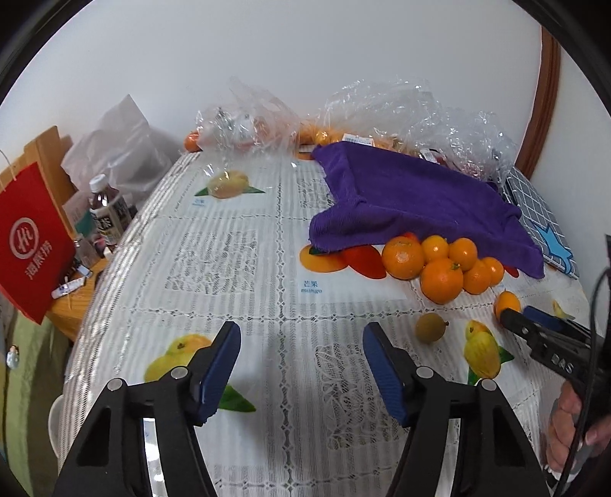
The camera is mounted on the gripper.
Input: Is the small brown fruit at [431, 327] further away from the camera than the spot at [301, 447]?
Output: yep
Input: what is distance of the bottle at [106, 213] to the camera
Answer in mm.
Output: 255
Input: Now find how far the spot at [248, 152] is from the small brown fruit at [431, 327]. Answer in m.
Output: 0.329
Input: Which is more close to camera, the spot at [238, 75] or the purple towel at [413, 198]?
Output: purple towel at [413, 198]
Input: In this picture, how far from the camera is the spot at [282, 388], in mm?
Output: 128
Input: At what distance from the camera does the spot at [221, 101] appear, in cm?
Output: 42.4
